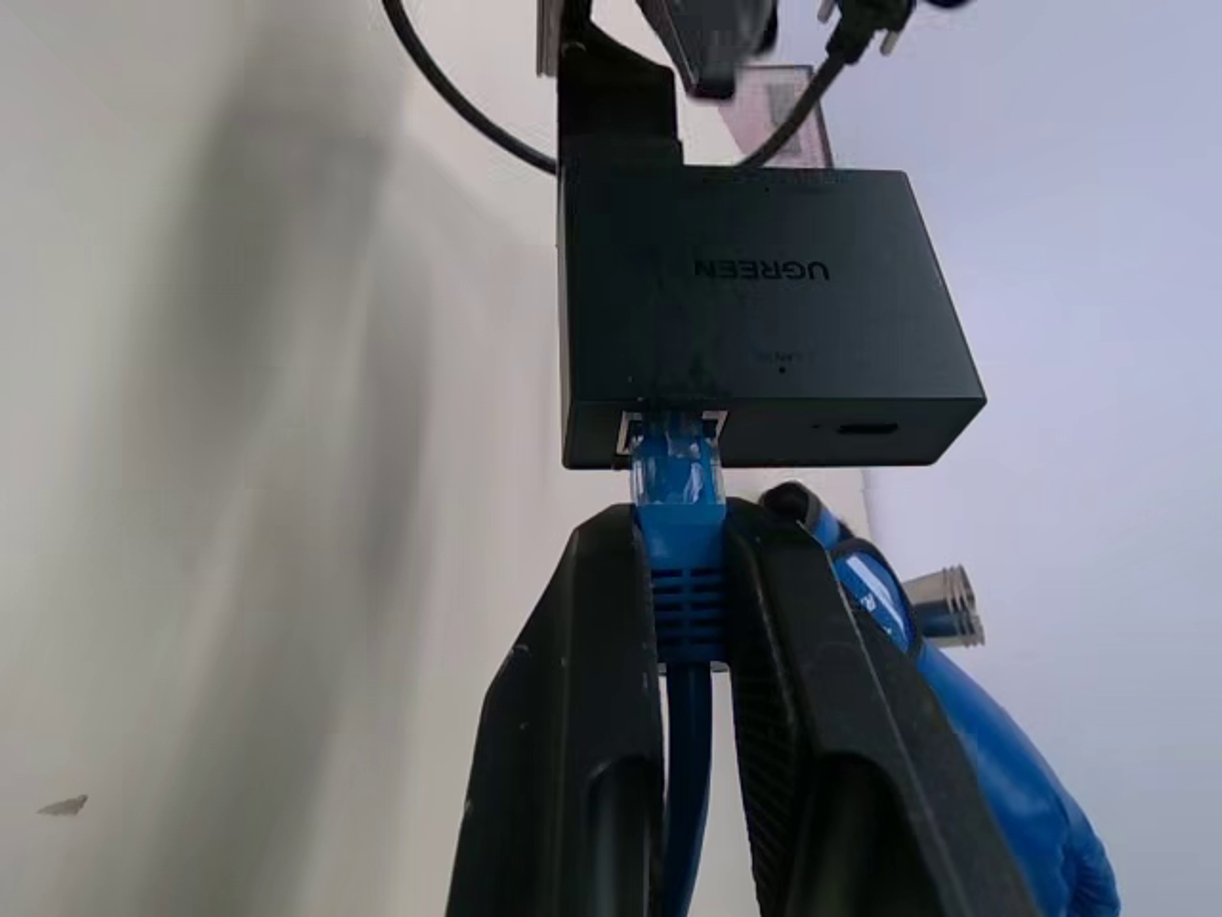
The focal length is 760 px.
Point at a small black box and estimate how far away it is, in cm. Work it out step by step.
Location: (774, 300)
Edge pixels: (562, 314), (953, 311)
Span in the image = √((953 - 562)² + (314 - 311)²) = 391 px
Physical span ≈ 6.1 cm
Distance from the camera = focal length × physical span / span in the image = 760 × 6.1 / 391 = 11.9 cm
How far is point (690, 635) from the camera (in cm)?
8.8
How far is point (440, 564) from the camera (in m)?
0.233
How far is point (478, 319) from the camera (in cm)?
28.8
